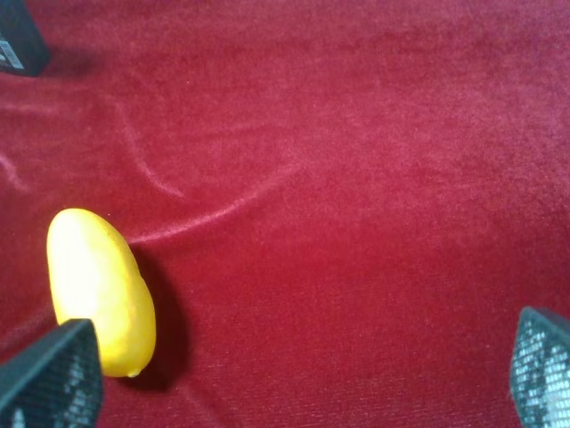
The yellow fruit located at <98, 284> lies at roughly 335 millimeters from the camera.
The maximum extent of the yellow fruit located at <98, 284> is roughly 123 millimeters.
